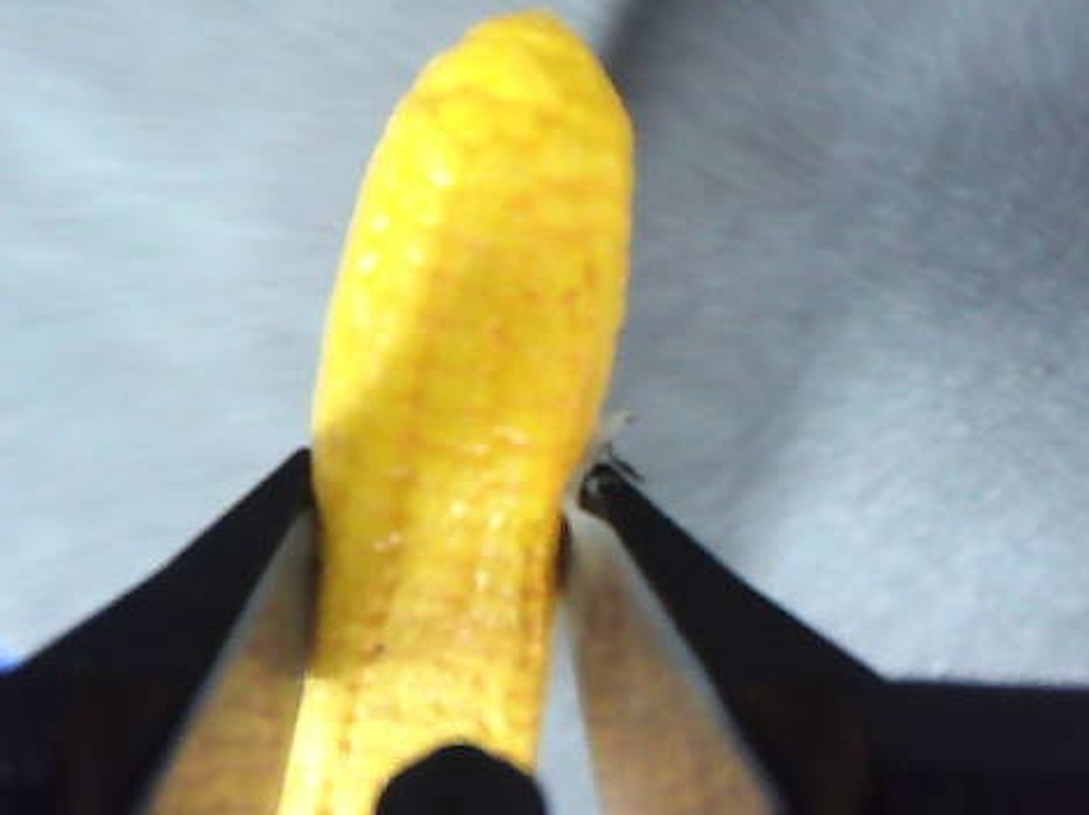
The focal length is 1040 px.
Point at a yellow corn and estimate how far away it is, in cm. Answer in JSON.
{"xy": [476, 313], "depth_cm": 10.7}
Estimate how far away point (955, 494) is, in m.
0.166
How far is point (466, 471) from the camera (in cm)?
10.9
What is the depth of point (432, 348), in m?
0.107
